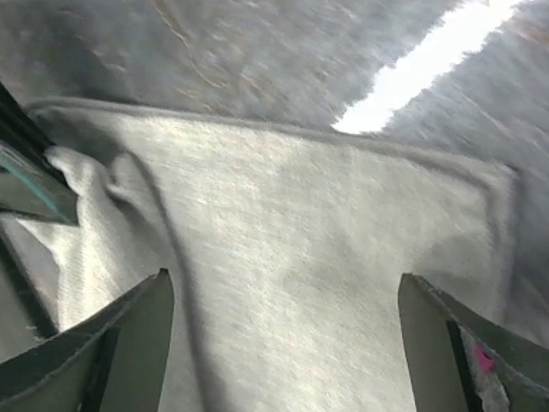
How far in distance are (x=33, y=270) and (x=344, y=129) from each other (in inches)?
7.70

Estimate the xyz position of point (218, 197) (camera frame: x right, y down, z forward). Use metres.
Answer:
(-0.019, -0.003, 0.198)

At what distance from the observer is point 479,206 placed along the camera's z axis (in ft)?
0.472

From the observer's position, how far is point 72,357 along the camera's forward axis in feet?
0.301

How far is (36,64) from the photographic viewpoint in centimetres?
24.8

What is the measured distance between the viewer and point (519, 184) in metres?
0.137

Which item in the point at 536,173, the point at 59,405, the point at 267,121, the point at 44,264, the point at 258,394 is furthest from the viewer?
the point at 44,264

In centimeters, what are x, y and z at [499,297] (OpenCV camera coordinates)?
(6.0, 2.4, 14.5)

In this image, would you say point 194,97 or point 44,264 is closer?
point 194,97

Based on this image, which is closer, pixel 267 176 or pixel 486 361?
pixel 486 361

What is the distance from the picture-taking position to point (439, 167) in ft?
0.486

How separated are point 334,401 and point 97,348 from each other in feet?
0.356

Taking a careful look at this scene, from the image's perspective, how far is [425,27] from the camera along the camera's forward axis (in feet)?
0.470

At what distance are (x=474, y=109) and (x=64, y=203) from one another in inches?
5.97

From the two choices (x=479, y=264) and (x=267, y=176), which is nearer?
(x=479, y=264)

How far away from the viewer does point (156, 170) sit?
215mm

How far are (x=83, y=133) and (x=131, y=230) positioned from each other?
50mm

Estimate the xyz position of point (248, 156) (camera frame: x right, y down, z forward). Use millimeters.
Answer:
(-8, -17, 187)

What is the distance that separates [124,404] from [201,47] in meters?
0.122

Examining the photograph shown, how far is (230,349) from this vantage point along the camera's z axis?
210 millimetres

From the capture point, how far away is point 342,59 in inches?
6.27

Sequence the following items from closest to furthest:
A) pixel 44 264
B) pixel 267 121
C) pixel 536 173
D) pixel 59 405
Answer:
pixel 59 405 < pixel 536 173 < pixel 267 121 < pixel 44 264

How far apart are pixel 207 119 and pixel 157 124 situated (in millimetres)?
25
